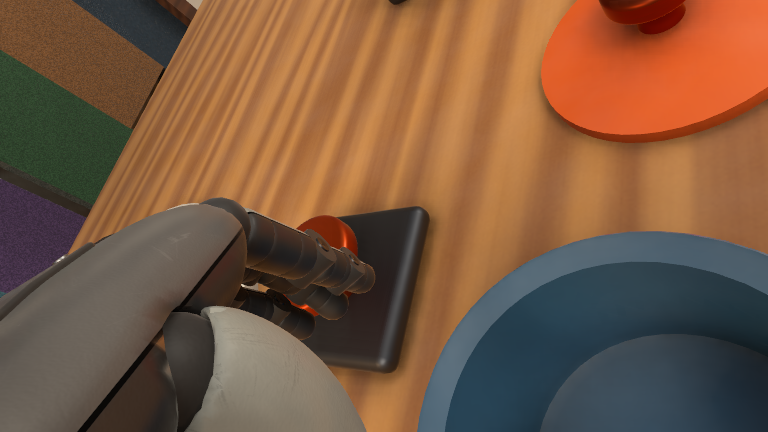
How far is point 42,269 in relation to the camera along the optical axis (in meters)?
1.301

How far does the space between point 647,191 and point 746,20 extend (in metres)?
0.097

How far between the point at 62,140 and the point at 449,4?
1311 millimetres

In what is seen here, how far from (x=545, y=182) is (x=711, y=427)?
0.147m

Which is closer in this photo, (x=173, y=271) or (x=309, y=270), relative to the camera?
(x=173, y=271)

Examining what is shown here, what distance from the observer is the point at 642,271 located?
0.166m

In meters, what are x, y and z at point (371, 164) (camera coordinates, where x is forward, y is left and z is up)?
(0.409, 0.010, 0.042)

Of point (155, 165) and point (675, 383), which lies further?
point (155, 165)

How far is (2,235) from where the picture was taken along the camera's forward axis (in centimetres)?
124.5

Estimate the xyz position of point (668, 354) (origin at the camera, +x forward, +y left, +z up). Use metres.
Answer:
(0.209, -0.119, -0.058)

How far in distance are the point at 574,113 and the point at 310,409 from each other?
26.3 centimetres

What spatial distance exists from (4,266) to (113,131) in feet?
1.514

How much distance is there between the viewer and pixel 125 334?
64 mm

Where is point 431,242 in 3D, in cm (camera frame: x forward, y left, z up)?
(32.8, -3.1, -1.7)

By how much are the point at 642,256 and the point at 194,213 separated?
0.442 feet

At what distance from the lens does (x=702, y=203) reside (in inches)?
9.18

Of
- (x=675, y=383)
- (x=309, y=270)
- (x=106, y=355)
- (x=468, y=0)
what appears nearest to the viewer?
(x=106, y=355)

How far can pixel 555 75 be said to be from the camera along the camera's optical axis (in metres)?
0.315

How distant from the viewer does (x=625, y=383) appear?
21.4 centimetres

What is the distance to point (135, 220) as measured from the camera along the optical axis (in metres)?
0.688

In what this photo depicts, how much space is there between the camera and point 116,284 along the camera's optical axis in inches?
2.79

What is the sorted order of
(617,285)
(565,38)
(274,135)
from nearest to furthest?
(617,285) → (565,38) → (274,135)

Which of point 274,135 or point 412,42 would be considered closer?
point 412,42
